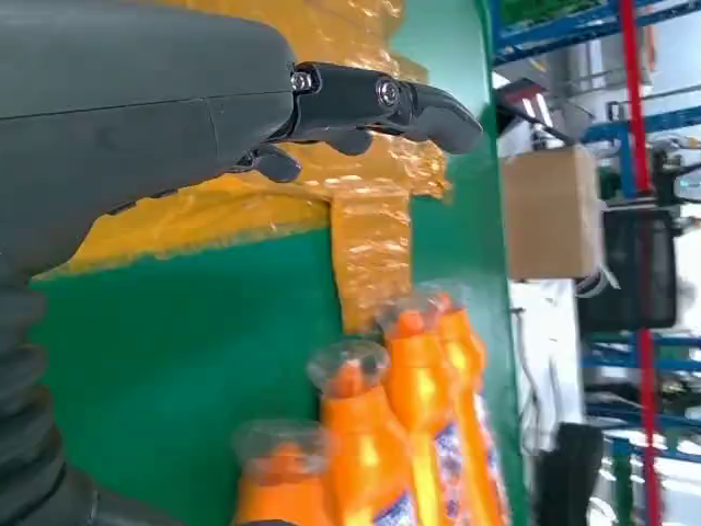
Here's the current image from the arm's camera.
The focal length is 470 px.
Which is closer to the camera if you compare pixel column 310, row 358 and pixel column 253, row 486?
pixel column 253, row 486
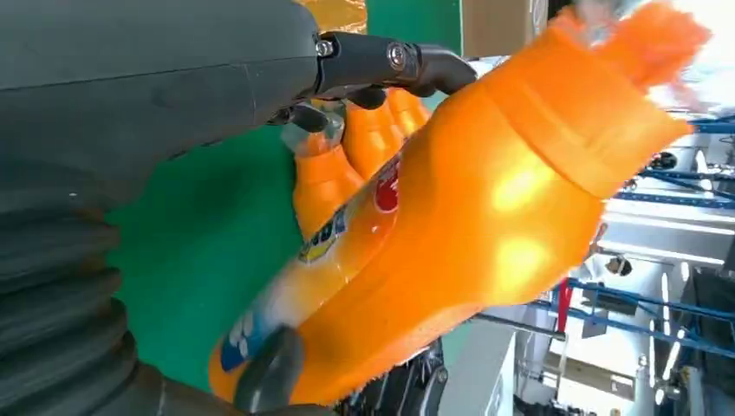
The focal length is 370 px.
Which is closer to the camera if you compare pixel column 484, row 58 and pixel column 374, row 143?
pixel column 374, row 143
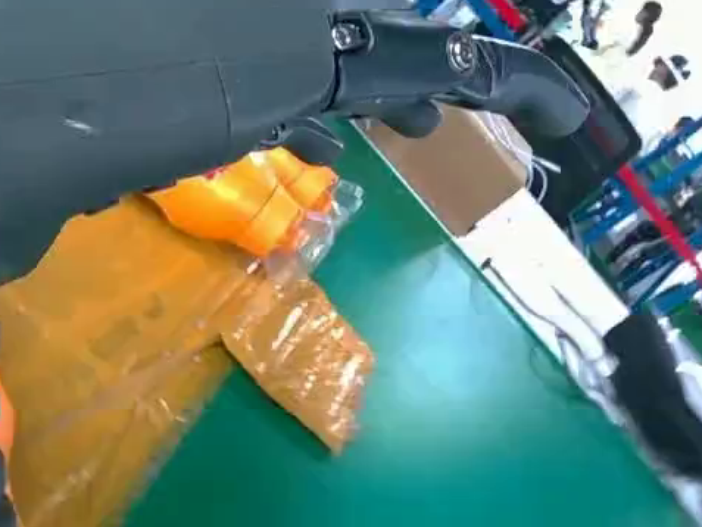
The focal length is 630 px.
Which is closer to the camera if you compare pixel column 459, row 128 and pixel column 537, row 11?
pixel column 459, row 128
